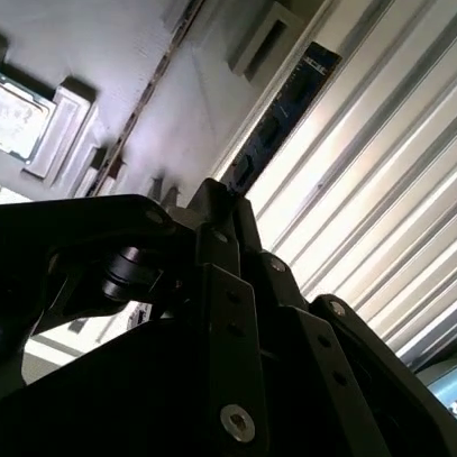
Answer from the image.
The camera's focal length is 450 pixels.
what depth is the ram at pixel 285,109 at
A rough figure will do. 0.14m.
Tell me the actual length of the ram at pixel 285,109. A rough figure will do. 0.05m.
